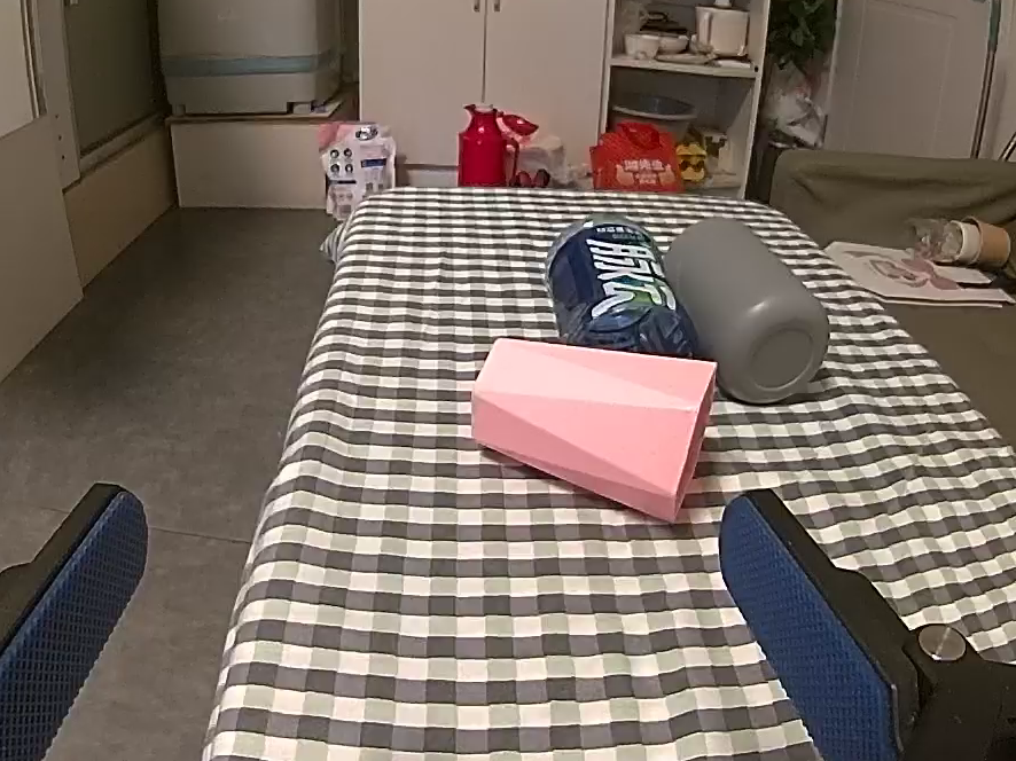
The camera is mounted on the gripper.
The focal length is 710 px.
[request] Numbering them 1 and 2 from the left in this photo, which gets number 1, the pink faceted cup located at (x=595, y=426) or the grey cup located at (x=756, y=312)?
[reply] the pink faceted cup
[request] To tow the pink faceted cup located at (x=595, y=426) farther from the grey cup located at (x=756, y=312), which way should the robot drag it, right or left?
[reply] left
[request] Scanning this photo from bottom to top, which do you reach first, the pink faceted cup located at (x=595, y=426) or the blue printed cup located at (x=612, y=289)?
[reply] the pink faceted cup
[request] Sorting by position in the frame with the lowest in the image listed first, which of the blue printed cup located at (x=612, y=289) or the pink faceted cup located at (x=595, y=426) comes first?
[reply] the pink faceted cup
